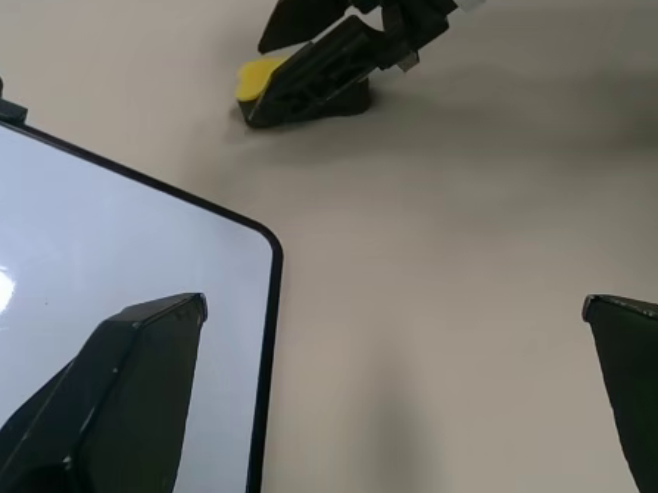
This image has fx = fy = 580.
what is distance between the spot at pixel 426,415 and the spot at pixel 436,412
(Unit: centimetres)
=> 0.4 cm
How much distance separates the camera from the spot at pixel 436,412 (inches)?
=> 7.5 in
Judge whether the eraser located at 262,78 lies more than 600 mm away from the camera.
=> nope
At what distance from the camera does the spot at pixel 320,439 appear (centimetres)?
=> 18.9 cm
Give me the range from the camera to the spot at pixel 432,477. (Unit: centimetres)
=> 17.5 cm
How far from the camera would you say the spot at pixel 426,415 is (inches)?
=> 7.5 in
